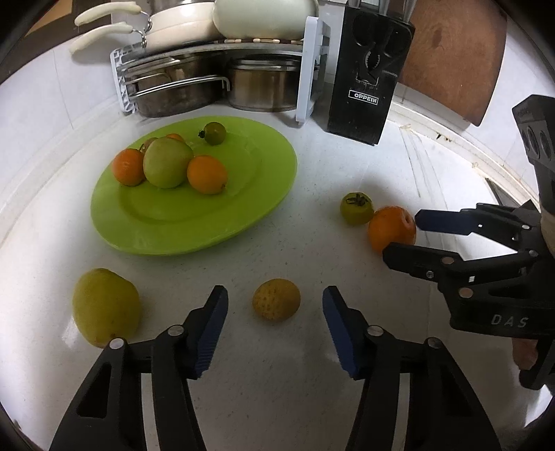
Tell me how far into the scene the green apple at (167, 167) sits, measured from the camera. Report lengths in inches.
6.3 inches.
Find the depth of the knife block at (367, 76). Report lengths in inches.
8.1 inches.
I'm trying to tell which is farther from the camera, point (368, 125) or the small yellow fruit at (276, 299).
Point (368, 125).
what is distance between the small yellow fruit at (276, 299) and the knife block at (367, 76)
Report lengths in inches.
11.4 inches.
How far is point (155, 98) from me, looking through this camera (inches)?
10.8 inches.
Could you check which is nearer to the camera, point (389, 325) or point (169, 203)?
Point (389, 325).
